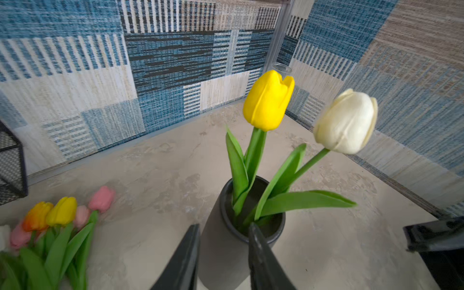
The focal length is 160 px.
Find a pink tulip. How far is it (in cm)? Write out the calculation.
Location: (104, 196)
Endpoints: (94, 195), (110, 204)
Span in pixels = √((110 − 94)² + (204 − 195)²) = 18 px
Real span ≈ 3.5 cm
Depth = focal length × real span / span in pixels = 160 × 3.5 / 18 = 31.1 cm
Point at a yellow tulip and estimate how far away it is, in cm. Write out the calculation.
Location: (268, 99)
Endpoints: (249, 93), (286, 107)
Span in pixels = √((286 − 249)² + (107 − 93)²) = 40 px
Real span ≈ 3.1 cm
Depth = focal length × real span / span in pixels = 160 × 3.1 / 40 = 12.4 cm
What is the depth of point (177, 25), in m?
0.412
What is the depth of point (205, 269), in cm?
23.3
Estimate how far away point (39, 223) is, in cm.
26.0
